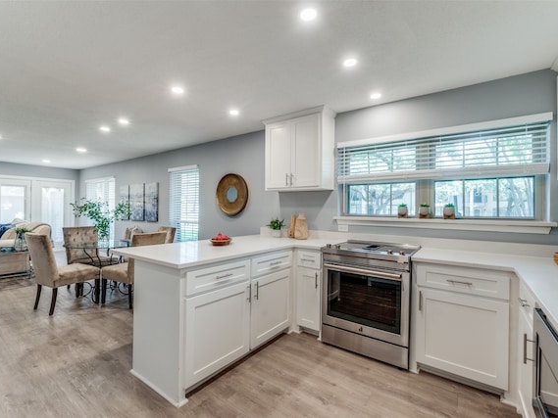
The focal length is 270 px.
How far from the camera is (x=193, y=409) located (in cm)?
181

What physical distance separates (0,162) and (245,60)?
27.0ft

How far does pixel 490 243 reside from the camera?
2.46 m

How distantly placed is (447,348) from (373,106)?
244 cm

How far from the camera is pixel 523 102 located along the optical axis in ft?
7.76

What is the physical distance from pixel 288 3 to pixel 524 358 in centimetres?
250

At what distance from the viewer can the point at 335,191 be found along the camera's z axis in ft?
11.0

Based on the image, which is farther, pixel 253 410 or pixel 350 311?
pixel 350 311

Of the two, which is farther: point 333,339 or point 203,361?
point 333,339

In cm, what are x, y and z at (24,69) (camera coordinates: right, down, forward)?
(-217, -118, 231)

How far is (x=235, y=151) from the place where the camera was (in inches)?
172

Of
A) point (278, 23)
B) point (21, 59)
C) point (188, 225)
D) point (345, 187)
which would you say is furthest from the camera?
point (188, 225)

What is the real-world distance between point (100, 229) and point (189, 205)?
1.49m

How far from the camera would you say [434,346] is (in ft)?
7.18

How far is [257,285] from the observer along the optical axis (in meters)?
2.46

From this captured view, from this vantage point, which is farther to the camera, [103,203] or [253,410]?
[103,203]

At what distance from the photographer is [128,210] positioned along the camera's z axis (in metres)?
6.22

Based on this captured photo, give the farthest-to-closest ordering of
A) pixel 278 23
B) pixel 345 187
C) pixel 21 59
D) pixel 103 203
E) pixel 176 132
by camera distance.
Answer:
pixel 103 203, pixel 176 132, pixel 345 187, pixel 21 59, pixel 278 23

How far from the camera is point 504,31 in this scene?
1.82 meters

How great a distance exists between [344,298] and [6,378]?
110 inches

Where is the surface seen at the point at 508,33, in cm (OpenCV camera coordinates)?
(152, -116, 184)

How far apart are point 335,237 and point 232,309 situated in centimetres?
159

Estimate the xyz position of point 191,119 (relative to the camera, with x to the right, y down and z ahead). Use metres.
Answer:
(-1.16, -1.18, 3.62)
